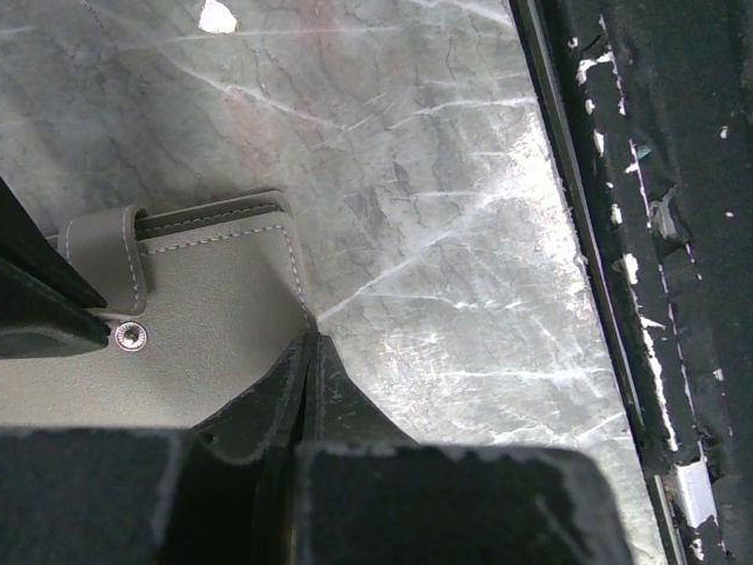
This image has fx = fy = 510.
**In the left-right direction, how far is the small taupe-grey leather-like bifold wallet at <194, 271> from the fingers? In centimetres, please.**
3.2 centimetres to the left.

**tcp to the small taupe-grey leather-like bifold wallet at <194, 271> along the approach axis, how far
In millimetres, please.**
9 millimetres.

